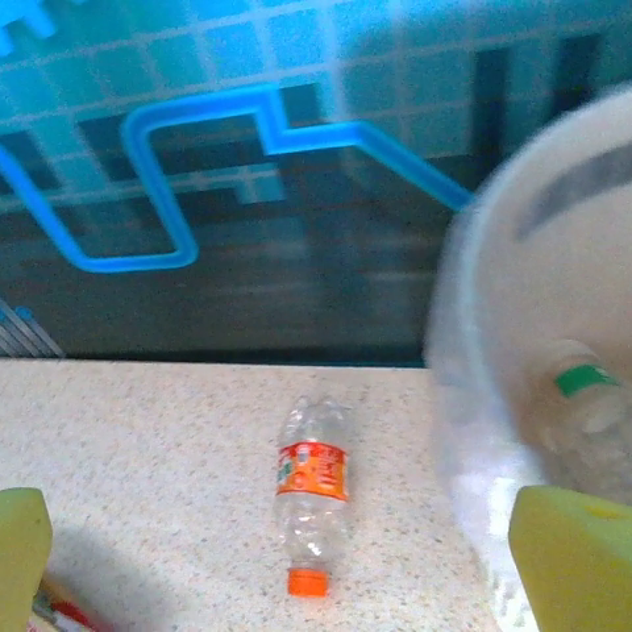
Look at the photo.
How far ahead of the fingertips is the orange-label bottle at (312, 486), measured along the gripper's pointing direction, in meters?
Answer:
0.237 meters
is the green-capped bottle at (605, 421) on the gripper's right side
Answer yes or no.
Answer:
Yes
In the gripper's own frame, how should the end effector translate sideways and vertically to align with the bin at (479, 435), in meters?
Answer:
Right 0.061 meters, then down 0.027 meters
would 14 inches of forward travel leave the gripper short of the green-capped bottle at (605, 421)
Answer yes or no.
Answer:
No
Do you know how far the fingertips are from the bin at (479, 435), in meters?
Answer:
0.087 meters
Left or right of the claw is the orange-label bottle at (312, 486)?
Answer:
Right
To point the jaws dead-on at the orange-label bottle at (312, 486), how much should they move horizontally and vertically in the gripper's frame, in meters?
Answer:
Right 0.031 meters, then down 0.222 meters
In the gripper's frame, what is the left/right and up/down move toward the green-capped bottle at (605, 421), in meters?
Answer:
Right 0.201 meters, then down 0.120 meters
